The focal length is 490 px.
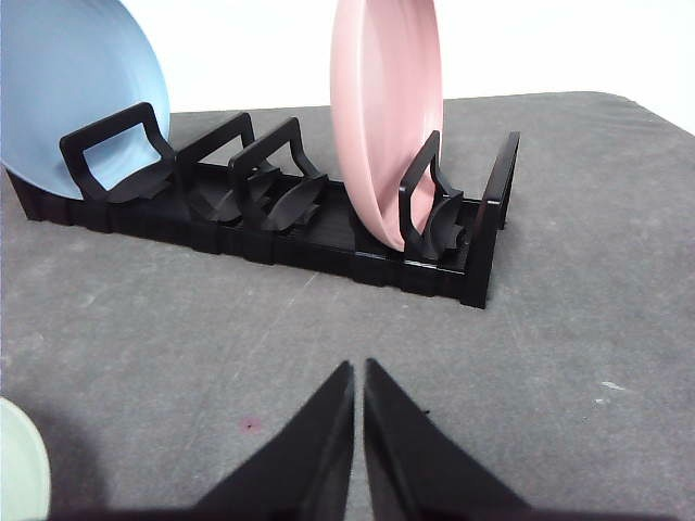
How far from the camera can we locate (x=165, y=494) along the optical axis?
22.1cm

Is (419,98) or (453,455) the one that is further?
(419,98)

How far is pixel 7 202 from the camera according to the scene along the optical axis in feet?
1.533

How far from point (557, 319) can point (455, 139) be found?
0.323m

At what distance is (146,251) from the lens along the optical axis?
39.1 centimetres

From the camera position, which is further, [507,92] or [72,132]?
[507,92]

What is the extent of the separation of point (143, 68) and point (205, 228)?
21.8 centimetres

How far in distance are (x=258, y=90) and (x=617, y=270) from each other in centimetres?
52.7

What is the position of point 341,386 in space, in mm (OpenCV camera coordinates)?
(-3, 28, 109)

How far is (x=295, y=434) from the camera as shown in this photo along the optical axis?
0.087 metres

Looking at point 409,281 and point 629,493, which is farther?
point 409,281

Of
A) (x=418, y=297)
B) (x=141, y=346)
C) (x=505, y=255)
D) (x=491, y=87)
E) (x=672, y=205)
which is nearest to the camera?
(x=141, y=346)

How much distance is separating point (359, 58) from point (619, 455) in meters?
0.230

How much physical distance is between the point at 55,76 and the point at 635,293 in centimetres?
48.6

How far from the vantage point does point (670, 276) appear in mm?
346

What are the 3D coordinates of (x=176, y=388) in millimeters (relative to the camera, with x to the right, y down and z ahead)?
(-100, 71, 272)

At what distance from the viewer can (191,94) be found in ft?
2.254

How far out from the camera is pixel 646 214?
0.421 metres

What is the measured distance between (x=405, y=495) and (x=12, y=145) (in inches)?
16.74

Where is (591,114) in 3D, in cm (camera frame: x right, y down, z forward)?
(30.3, -18.7, 63.9)

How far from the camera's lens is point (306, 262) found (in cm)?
36.1

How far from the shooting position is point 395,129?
1.225 ft

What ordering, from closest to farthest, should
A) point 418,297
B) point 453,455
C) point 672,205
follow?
point 453,455
point 418,297
point 672,205
